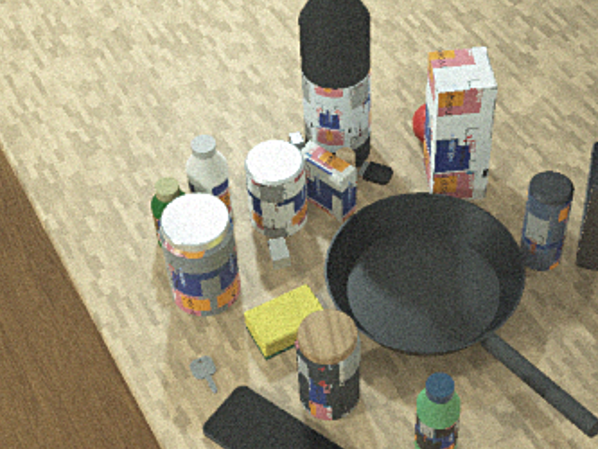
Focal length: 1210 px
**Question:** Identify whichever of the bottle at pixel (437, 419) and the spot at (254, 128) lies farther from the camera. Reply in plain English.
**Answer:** I think the spot at (254, 128).

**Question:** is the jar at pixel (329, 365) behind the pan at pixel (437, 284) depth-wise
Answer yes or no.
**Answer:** no

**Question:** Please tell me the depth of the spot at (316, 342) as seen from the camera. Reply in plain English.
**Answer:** The depth is 1.29m.

